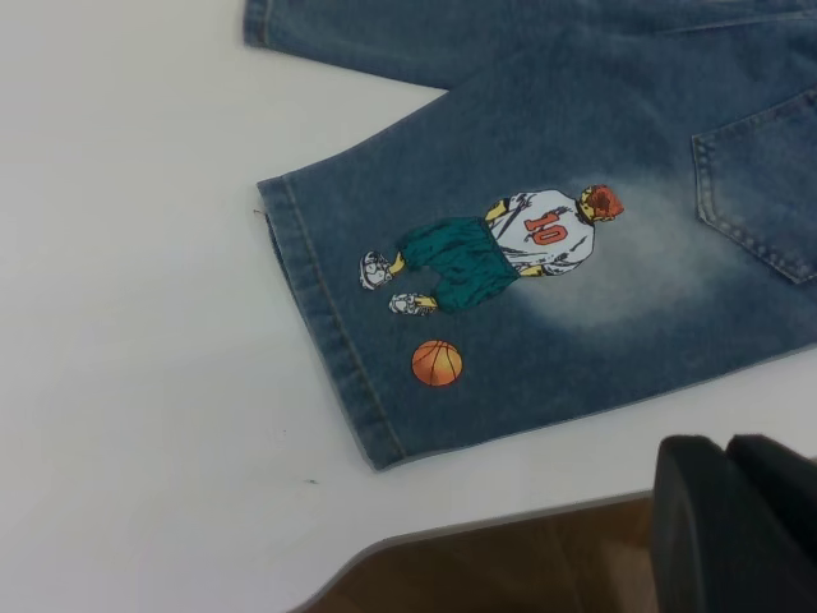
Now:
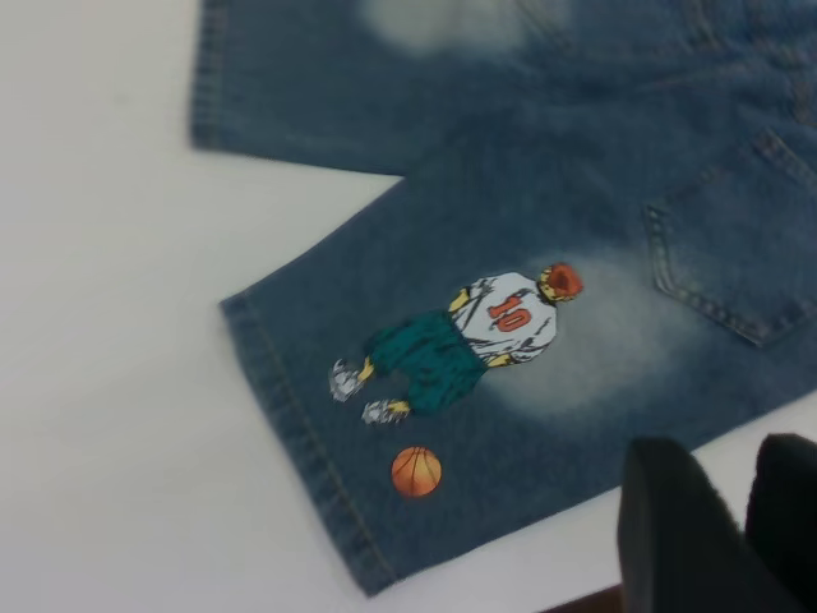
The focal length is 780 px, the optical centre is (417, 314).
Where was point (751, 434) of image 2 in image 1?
[780, 370]
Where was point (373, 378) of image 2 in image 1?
[403, 272]
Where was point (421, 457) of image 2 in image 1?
[443, 351]
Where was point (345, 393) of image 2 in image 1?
[373, 283]
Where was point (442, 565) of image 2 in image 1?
[453, 456]
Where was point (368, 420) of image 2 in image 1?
[394, 310]
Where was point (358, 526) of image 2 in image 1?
[373, 406]
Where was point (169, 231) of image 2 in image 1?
[217, 116]
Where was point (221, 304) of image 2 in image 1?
[258, 185]
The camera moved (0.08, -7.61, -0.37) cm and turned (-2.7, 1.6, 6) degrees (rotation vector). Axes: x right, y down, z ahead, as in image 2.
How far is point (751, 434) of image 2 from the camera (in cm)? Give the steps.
In image 1: (780, 370)
Lens distortion: small
With the camera's turn undone = (780, 370) rotated by (2.7, -1.6, -6) degrees = (755, 296)
Shift in y = 296 - 434 = -138 px
Pixels from centre = 296 - 314 = -18 px
Depth = (focal length * move down - pixels from centre * move ahead) / shift = (780 * (-7.61) - (-18) * (-0.37)) / (-138) = (-5935.8 - 6.66) / (-138) = -5942.46 / (-138) = 43.1 cm
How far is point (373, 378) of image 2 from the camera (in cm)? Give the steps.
In image 1: (403, 272)
Lens distortion: small
With the camera's turn undone = (403, 272) rotated by (2.7, -1.6, -6) degrees = (375, 238)
Shift in y = 238 - 378 = -140 px
Pixels from centre = 238 - 314 = -76 px
Depth = (focal length * move down - pixels from centre * move ahead) / shift = (780 * (-7.61) - (-76) * (-0.37)) / (-140) = (-5935.8 - 28.12) / (-140) = -5963.92 / (-140) = 42.6 cm
